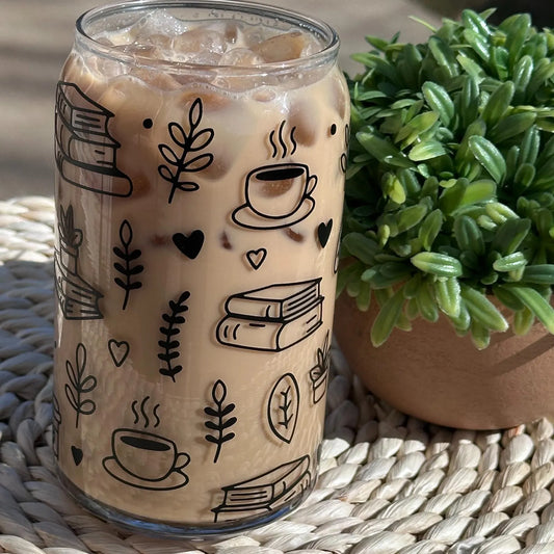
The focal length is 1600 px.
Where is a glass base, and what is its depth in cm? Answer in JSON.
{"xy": [179, 528], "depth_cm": 45.3}
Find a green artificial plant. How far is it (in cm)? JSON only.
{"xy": [453, 179], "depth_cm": 47.4}
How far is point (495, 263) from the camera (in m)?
0.45
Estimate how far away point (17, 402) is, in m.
0.51
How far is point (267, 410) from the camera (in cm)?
44.7
